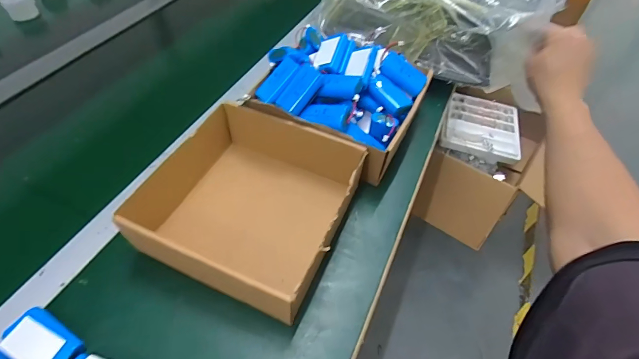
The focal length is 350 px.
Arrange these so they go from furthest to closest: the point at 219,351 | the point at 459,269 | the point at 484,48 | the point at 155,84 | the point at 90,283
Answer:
the point at 459,269, the point at 155,84, the point at 484,48, the point at 90,283, the point at 219,351

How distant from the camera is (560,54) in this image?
47.7 cm

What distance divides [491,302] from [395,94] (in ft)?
3.031

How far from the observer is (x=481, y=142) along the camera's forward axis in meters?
1.092

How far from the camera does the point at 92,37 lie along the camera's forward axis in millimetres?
671

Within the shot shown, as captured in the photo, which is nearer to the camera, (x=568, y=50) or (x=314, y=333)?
(x=314, y=333)

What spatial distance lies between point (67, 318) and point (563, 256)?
1.582 feet

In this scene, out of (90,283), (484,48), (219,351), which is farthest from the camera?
(484,48)

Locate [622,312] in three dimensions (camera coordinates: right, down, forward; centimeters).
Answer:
(20.2, 8.9, 23.6)

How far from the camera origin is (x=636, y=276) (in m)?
0.242

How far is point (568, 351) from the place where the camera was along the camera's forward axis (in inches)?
10.14

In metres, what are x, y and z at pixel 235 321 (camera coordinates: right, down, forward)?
(-0.084, 0.142, 0.354)

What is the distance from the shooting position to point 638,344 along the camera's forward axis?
0.725 ft

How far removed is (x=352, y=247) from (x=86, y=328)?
28.6cm

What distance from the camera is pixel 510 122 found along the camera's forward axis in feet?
3.904

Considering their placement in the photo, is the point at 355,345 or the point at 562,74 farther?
the point at 562,74

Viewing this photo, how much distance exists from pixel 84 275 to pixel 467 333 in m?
1.087

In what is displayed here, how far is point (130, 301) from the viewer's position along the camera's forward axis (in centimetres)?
36.3

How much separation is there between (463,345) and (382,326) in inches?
10.79

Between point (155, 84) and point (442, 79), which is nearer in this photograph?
point (442, 79)

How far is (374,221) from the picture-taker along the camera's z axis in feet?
1.447

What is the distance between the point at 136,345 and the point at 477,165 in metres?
1.094

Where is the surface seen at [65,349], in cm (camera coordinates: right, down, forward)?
(-22.8, 15.3, 31.7)
